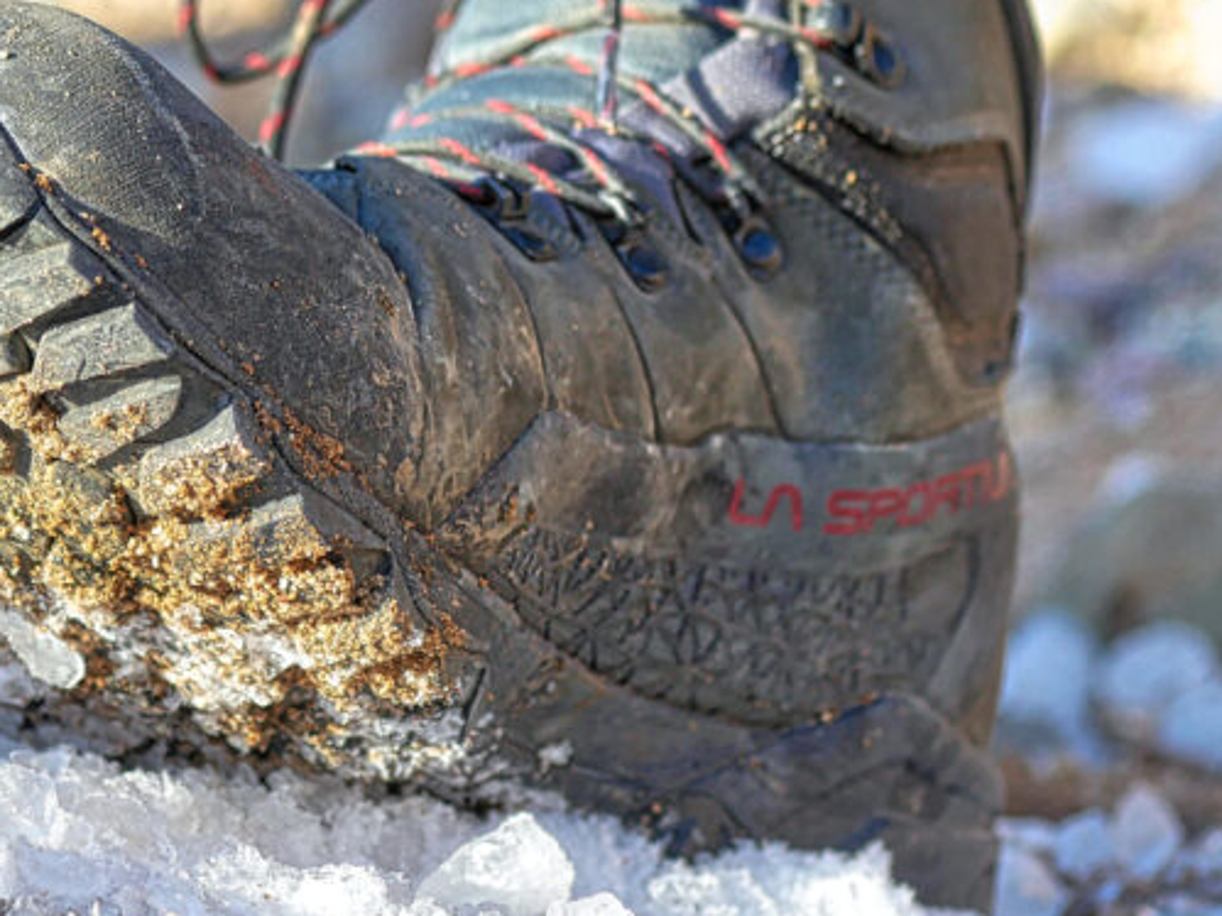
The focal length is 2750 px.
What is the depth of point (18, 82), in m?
0.342
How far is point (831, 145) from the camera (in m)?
0.447
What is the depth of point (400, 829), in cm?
40.1
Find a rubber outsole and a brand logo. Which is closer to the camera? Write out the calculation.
Rubber outsole: pixel (192, 530), depth ≈ 34.7 cm
Brand logo: pixel (880, 500), depth ≈ 44.3 cm
Comparison: 34.7 < 44.3
Answer: rubber outsole
